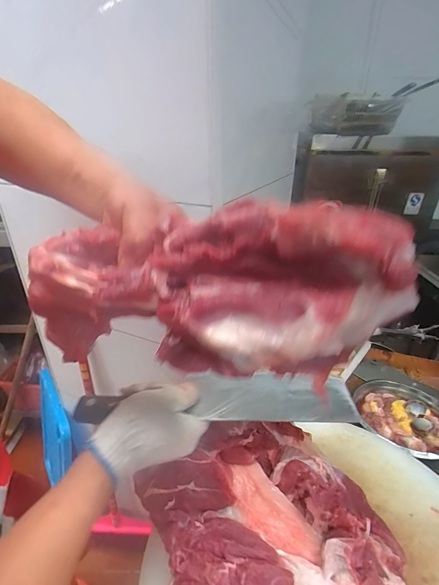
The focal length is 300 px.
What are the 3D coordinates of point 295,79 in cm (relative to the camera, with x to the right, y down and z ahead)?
(19.4, -54.3, 77.7)

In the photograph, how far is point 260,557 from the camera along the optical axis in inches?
11.93

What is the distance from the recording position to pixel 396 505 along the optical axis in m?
0.404

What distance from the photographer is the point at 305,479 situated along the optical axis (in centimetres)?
34.6

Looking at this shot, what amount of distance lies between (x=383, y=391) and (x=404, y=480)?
247 millimetres

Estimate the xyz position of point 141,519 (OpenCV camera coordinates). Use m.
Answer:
(-0.263, 0.763, 1.023)

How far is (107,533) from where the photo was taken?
0.996 m

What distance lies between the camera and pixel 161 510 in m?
0.349

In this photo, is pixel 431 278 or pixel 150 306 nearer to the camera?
pixel 150 306

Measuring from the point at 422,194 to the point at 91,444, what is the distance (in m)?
1.287

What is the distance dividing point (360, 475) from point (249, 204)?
43.8 cm

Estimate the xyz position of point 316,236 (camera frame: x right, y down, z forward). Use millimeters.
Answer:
(54, -31, 170)

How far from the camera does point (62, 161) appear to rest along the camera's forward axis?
0.993ft

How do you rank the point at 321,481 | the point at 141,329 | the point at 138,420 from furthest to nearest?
the point at 141,329 > the point at 321,481 > the point at 138,420

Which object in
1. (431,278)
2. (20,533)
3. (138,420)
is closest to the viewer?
(20,533)

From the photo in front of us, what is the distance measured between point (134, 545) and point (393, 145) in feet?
5.172

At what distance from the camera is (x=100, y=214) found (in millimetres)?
295

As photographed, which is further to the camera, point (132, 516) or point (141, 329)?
point (132, 516)

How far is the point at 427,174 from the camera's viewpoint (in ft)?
3.741

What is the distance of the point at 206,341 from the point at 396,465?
0.441 meters

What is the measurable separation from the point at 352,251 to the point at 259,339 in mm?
75

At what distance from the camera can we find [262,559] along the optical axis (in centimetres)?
30.2

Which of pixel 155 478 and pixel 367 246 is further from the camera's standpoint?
pixel 155 478
